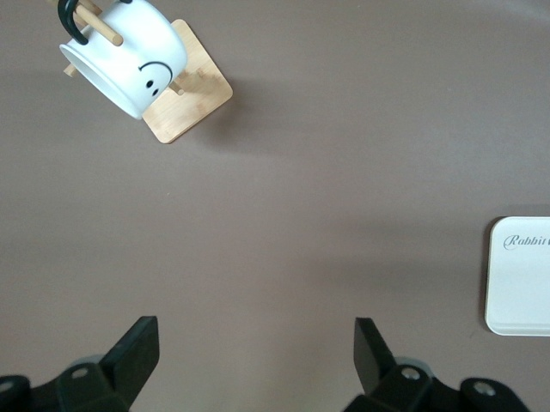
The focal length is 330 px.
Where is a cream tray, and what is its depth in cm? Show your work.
Location: (516, 292)
Edge pixels: (516, 216), (516, 336)
Apparent span = 336 - 216 = 120 px
True span ~ 22.2 cm
Depth = focal length * true span / apparent span = 330 * 22.2 / 120 = 61.0 cm
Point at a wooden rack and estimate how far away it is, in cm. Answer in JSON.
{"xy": [193, 99], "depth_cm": 58.6}
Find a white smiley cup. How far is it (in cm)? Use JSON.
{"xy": [129, 60], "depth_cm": 30.9}
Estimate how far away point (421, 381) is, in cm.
10.1
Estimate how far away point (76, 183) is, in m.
0.620
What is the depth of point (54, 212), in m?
0.627
